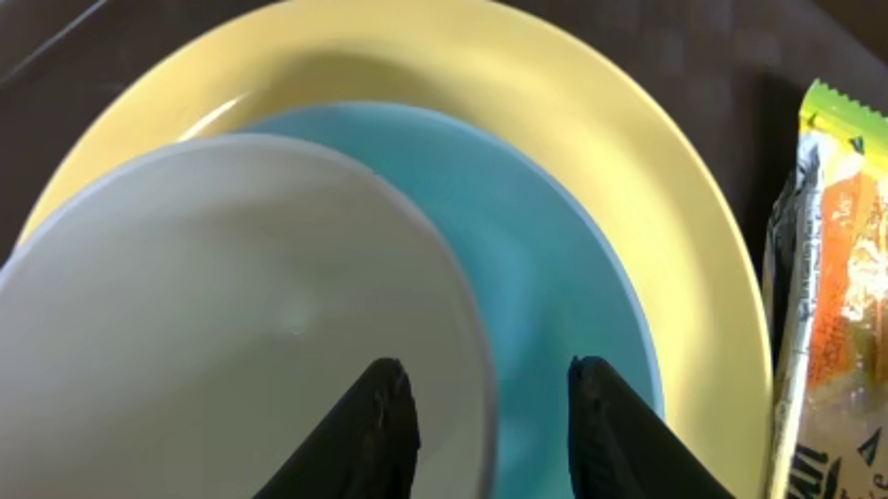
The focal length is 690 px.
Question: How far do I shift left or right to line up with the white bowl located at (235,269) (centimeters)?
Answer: left by 4.3

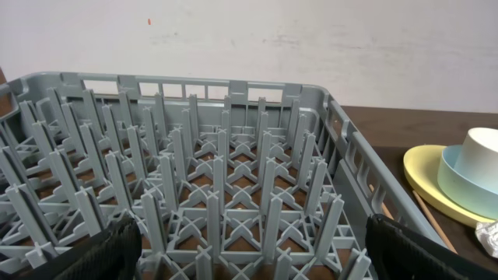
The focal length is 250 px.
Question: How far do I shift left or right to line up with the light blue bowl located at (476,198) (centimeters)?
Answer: right by 28.0

